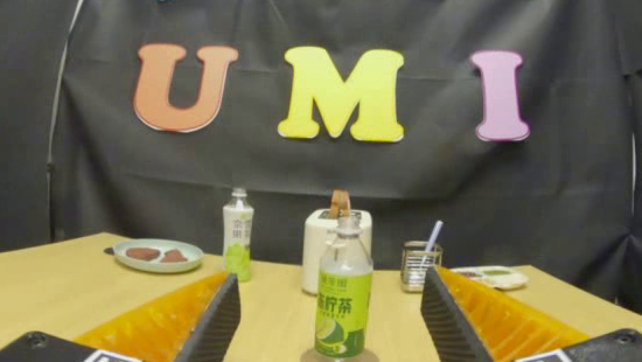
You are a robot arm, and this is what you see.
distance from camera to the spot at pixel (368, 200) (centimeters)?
About 95.1 cm
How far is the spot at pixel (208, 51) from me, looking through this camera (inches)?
About 38.9 in
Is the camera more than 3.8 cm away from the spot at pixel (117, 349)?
Yes
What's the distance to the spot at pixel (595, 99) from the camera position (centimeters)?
About 82.5 cm
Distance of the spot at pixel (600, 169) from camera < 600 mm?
No
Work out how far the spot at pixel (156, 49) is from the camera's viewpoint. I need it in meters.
About 0.994 m
